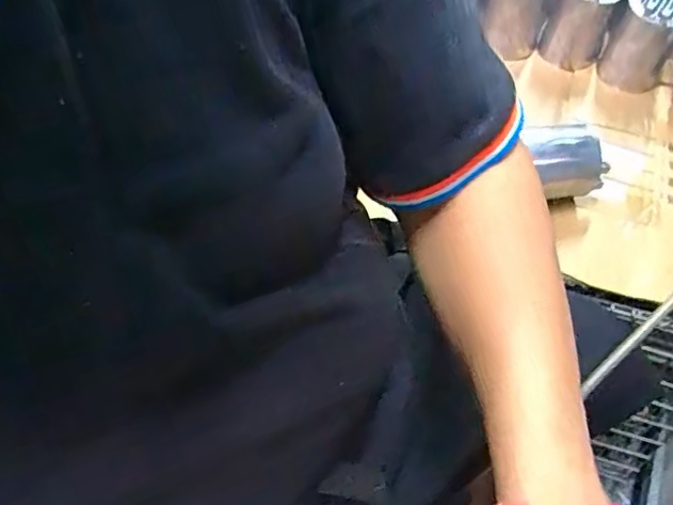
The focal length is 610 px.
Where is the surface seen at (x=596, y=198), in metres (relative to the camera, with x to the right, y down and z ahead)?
(0.347, -0.068, 0.802)

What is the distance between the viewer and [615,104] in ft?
3.029

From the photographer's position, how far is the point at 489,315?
0.343 m

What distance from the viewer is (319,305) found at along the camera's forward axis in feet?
1.037

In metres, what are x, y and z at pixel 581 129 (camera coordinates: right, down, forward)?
(0.309, -0.148, 0.770)

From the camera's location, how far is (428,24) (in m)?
0.318

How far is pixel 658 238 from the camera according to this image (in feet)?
2.554

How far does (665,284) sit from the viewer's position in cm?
74.5

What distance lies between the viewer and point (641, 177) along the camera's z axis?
2.691 ft

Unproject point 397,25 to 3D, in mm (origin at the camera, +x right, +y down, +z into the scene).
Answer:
(31, -105, 307)

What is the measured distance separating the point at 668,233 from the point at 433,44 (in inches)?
23.66

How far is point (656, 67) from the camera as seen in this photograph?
3.166 feet

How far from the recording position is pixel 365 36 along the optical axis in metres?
0.305
